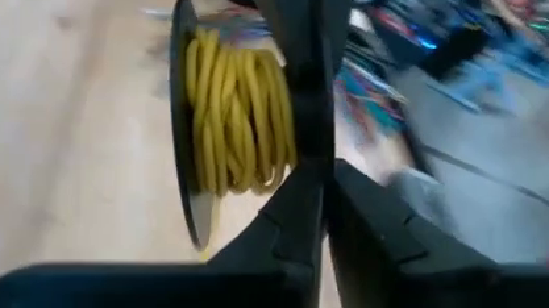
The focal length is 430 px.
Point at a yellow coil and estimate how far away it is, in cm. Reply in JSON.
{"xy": [237, 91], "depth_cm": 11.8}
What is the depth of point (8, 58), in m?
0.29
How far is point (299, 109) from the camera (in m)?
0.12
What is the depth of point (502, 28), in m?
3.15
